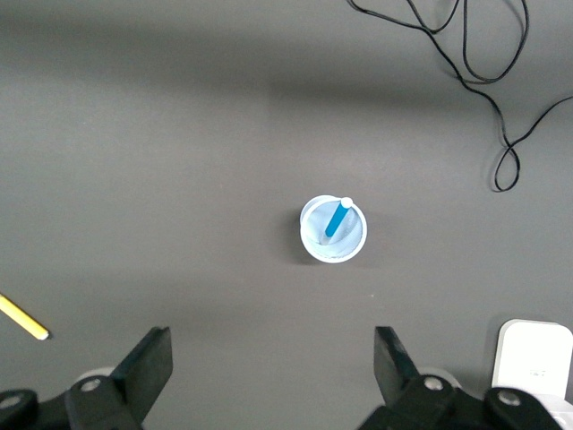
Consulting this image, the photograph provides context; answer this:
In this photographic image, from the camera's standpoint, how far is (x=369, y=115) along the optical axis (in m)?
0.560

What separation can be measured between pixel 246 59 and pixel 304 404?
584 millimetres

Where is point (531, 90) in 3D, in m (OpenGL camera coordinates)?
(0.396, 0.206, -0.561)

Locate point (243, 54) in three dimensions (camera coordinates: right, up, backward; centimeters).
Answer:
(-7.2, 25.8, -55.0)

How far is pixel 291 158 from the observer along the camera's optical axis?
563 mm

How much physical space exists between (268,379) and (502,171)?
0.527 meters

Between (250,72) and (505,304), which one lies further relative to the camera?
(505,304)

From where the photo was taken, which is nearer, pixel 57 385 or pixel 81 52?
pixel 81 52

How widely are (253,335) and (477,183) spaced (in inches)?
17.79

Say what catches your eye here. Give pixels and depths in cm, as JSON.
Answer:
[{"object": "pale blue cup", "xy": [354, 246], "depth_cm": 48.6}, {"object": "blue marker", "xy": [337, 219], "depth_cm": 48.5}]

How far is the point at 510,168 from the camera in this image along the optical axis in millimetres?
570

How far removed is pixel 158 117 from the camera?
1.819 feet

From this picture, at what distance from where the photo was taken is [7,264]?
568 millimetres

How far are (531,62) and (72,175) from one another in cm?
76.9

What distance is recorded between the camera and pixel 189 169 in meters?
0.561

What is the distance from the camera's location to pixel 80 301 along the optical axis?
574 millimetres

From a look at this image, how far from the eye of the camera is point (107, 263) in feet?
1.871

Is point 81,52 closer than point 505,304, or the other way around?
point 81,52
